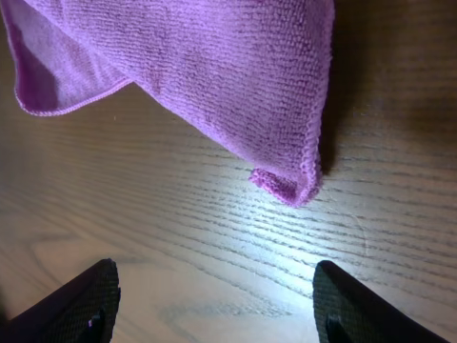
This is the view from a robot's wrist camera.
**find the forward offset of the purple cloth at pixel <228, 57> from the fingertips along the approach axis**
About 0.060 m

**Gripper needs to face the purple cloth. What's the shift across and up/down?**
0.006 m to the right / 0.061 m up

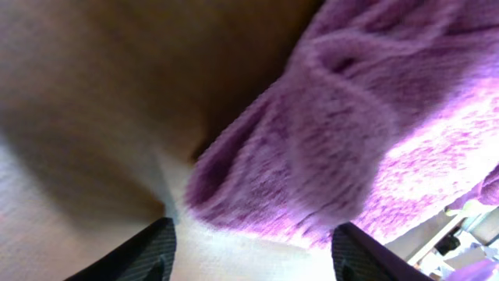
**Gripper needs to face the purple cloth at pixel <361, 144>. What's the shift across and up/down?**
0.035 m to the right / 0.037 m up

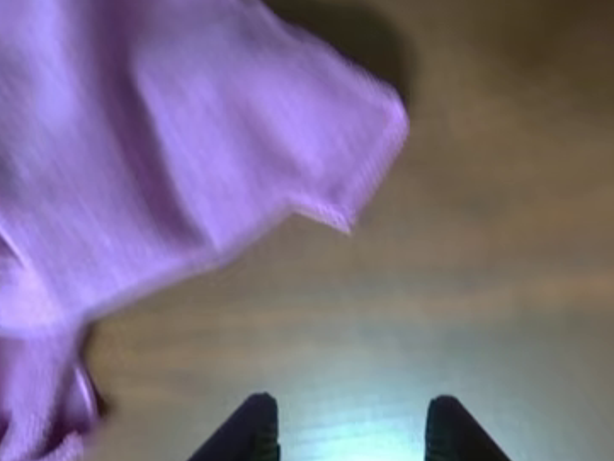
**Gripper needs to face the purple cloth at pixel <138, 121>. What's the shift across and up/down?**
0.084 m to the left / 0.022 m up

